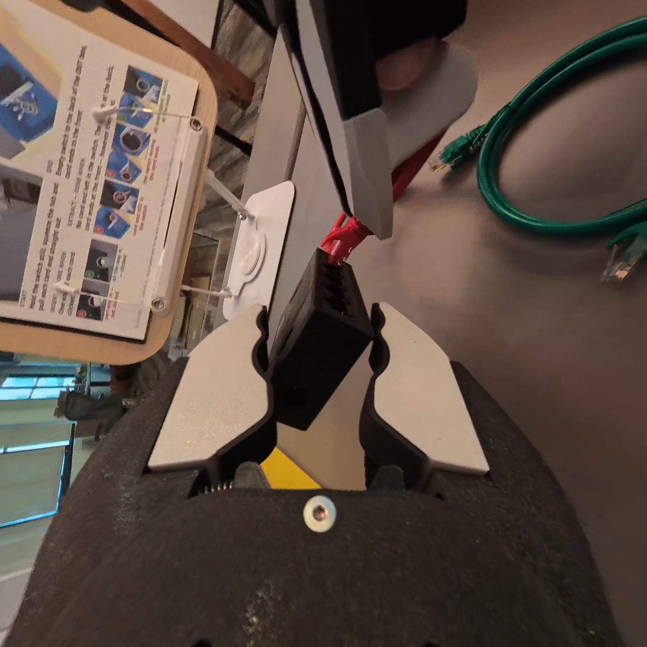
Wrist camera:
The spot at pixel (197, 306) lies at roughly 291 centimetres from the camera.
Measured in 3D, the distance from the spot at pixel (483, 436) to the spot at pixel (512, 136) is 22 centimetres.
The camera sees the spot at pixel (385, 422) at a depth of 7 centimetres.
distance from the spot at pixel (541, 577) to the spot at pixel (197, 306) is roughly 319 centimetres
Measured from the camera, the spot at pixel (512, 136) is 19 centimetres away.
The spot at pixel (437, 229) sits 22 centimetres from the camera.
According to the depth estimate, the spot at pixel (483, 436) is 7 centimetres from the camera.
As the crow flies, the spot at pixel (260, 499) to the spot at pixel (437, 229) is 22 centimetres.
